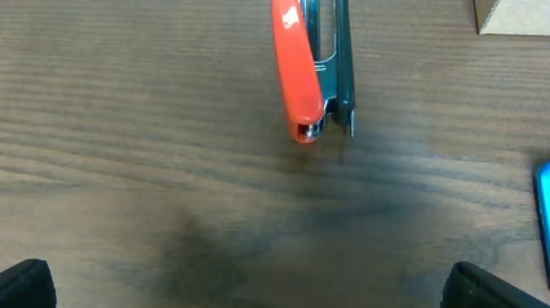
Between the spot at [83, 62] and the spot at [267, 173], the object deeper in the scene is the spot at [83, 62].
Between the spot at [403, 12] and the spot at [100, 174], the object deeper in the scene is the spot at [403, 12].
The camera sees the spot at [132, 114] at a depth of 8.2 inches.
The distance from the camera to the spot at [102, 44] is 9.0 inches.
